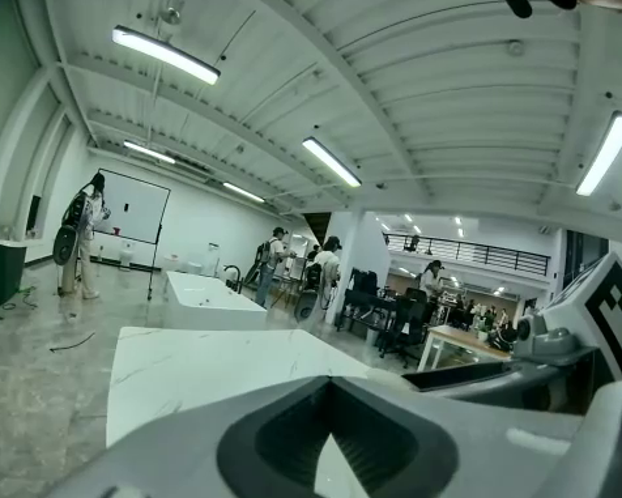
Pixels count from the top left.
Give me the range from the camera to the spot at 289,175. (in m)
3.978 m
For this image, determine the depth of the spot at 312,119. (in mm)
2336 mm
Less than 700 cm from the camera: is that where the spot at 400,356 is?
Yes
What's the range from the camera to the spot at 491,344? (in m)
1.274 m
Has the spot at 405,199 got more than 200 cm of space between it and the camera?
Yes
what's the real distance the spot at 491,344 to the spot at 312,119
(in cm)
320.2 cm
